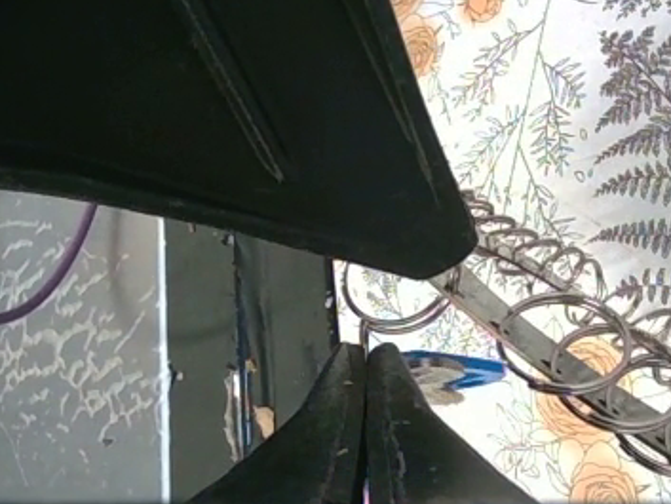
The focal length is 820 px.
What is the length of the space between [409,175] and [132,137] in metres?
0.043

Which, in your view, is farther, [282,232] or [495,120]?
[495,120]

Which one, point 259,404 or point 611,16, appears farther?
point 259,404

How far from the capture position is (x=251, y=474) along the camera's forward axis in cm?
8.6

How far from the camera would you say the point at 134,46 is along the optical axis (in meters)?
0.112

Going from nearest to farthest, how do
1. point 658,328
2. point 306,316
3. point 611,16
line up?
point 658,328 → point 611,16 → point 306,316

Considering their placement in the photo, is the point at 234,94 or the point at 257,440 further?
the point at 257,440

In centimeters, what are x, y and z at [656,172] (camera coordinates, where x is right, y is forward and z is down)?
(11.7, 29.2, -2.9)

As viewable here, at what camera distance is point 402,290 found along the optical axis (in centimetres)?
36.2

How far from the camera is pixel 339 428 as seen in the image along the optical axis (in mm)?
99

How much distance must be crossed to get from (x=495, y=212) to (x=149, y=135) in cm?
23.5

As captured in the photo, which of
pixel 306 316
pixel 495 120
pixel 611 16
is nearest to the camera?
pixel 611 16

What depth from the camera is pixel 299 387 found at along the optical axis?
0.393 metres

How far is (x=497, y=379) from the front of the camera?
1.022 feet

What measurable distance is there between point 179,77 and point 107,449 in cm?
40.9

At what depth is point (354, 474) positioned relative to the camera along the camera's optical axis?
86 mm

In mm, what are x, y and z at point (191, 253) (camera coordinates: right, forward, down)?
(-80, 462, 1)

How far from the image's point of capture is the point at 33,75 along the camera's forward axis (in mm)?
110

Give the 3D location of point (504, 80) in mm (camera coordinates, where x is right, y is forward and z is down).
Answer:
(72, 346, -72)

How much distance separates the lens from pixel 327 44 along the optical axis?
0.118m

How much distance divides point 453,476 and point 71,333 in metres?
0.489

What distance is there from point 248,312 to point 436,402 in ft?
0.418

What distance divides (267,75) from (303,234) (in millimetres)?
26
